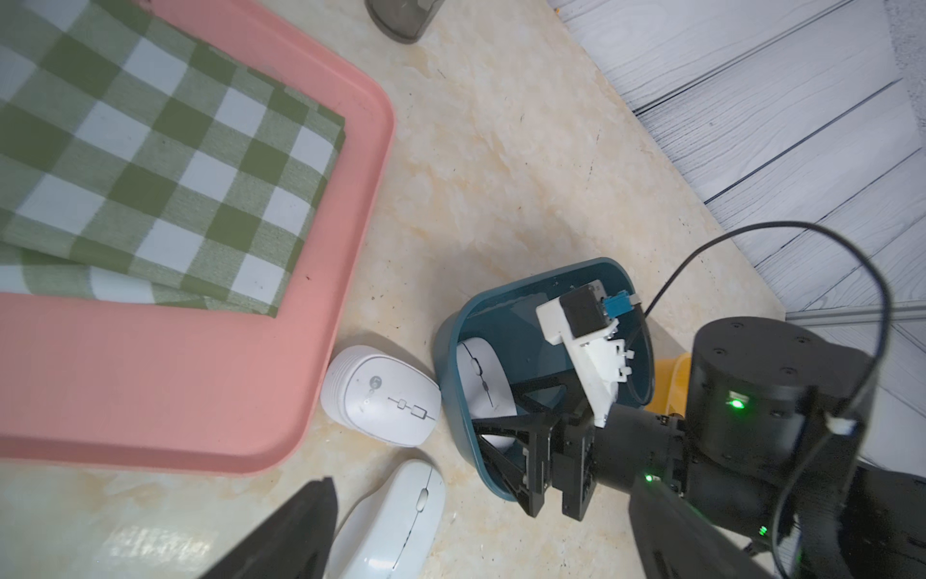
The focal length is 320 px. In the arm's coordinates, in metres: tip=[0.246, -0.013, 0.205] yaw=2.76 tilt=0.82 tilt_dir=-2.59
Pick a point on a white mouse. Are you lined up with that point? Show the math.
White mouse: pixel (384, 541)
Spot straight below the gripper: (350, 411)
Gap right in the picture ~ 0.028 m
Gap up in the picture ~ -0.089 m
Picture right, in the arm's axes = (cos(yaw), sin(yaw)) = (cos(2.76), sin(2.76)) = (-0.928, 0.372)
Picture up, in the arm's axes = (-sin(yaw), cos(yaw)) = (-0.372, -0.928)
Move = gap right * picture right + gap up * picture up = 0.028 * (-0.928, 0.372) + (-0.089) * (-0.372, -0.928) = (0.007, 0.093) m
New position = tip + move = (0.246, -0.013) + (0.007, 0.093) = (0.253, 0.080) m
Length of the move = sqrt(0.007**2 + 0.093**2) = 0.093 m
Lined up (within 0.02 m)? 0.093 >= 0.02, so no
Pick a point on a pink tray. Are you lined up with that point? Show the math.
Pink tray: pixel (149, 387)
Spot straight below the gripper: (350, 411)
Gap right in the picture ~ -0.113 m
Gap up in the picture ~ 0.019 m
Picture right, in the arm's axes = (cos(yaw), sin(yaw)) = (cos(2.76), sin(2.76)) = (-0.928, 0.372)
Picture up, in the arm's axes = (-sin(yaw), cos(yaw)) = (-0.372, -0.928)
Move = gap right * picture right + gap up * picture up = -0.113 * (-0.928, 0.372) + 0.019 * (-0.372, -0.928) = (0.098, -0.060) m
New position = tip + move = (0.246, -0.013) + (0.098, -0.060) = (0.344, -0.073) m
Length of the move = sqrt(0.098**2 + (-0.060)**2) = 0.115 m
Lined up (within 0.02 m)? 0.115 >= 0.02, so no
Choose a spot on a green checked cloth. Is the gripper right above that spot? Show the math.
Green checked cloth: pixel (169, 159)
Spot straight below the gripper: (350, 411)
Gap right in the picture ~ -0.113 m
Gap up in the picture ~ 0.148 m
Picture right, in the arm's axes = (cos(yaw), sin(yaw)) = (cos(2.76), sin(2.76)) = (-0.928, 0.372)
Picture up, in the arm's axes = (-sin(yaw), cos(yaw)) = (-0.372, -0.928)
Move = gap right * picture right + gap up * picture up = -0.113 * (-0.928, 0.372) + 0.148 * (-0.372, -0.928) = (0.050, -0.179) m
New position = tip + move = (0.246, -0.013) + (0.050, -0.179) = (0.296, -0.192) m
Length of the move = sqrt(0.050**2 + (-0.179)**2) = 0.186 m
Lined up (within 0.02 m)? 0.186 >= 0.02, so no
